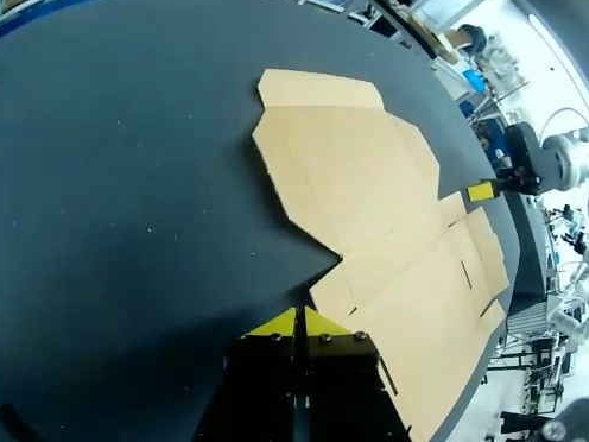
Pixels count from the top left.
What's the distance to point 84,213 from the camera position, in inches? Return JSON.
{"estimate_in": 4.3}

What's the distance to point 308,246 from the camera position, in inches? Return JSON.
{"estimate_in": 6.8}

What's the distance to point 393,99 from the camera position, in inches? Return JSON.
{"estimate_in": 13.2}

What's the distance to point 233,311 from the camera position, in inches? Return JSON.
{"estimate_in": 5.3}

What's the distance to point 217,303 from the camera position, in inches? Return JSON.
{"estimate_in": 5.2}

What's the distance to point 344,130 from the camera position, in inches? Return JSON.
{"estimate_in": 9.4}

